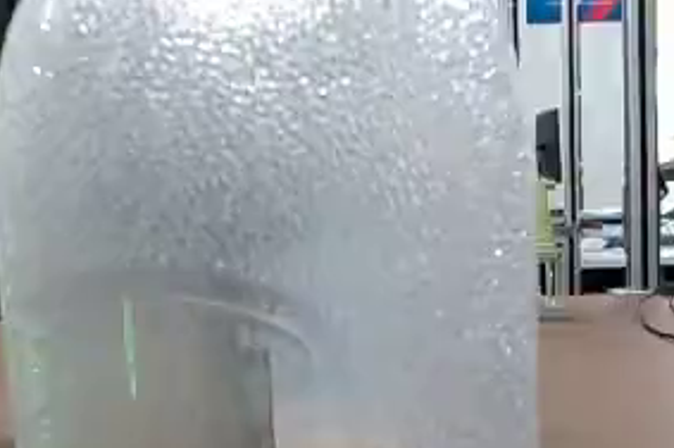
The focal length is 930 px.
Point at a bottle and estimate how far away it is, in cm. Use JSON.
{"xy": [282, 325], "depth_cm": 12.7}
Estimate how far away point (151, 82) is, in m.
0.121
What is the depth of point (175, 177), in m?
0.122
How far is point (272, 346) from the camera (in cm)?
12.8
